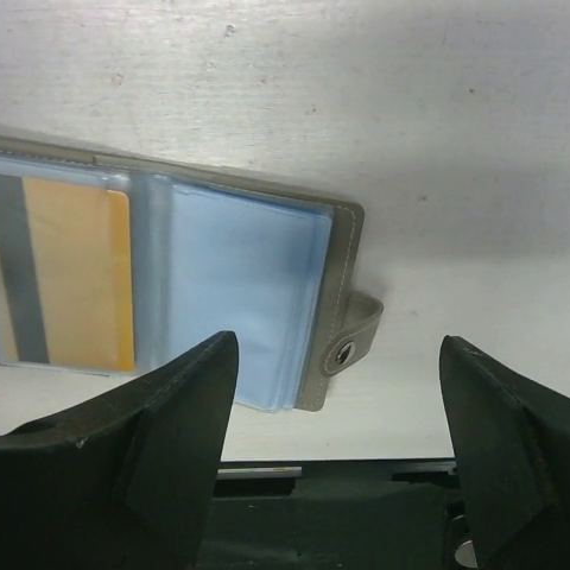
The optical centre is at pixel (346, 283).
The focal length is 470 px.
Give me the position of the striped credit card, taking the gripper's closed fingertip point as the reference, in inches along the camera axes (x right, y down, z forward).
(-4.4, -1.3, 1.2)
